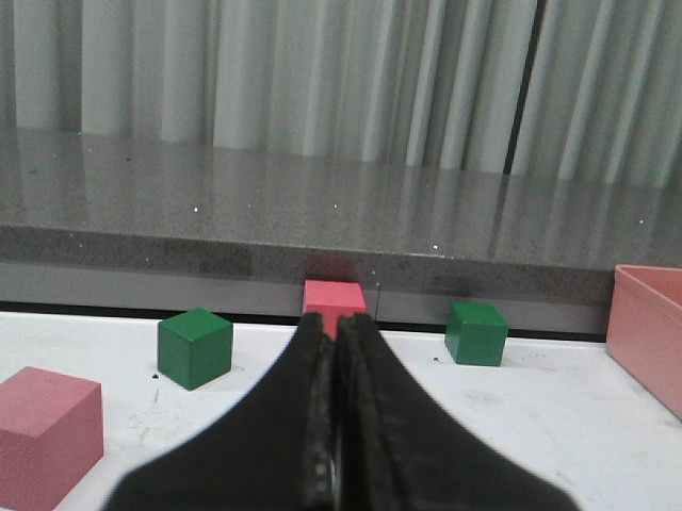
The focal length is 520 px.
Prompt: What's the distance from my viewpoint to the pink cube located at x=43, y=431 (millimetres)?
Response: 308 millimetres or so.

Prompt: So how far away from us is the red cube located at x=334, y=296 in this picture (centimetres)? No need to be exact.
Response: I'd say 53 centimetres.

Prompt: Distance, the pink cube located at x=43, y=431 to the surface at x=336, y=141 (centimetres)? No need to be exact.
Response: It's about 97 centimetres.

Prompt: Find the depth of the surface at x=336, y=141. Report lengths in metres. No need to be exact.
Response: That's 1.20 metres.

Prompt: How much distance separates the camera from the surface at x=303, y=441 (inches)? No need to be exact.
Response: Its depth is about 3 inches.

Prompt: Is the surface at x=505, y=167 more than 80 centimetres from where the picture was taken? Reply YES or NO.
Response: YES

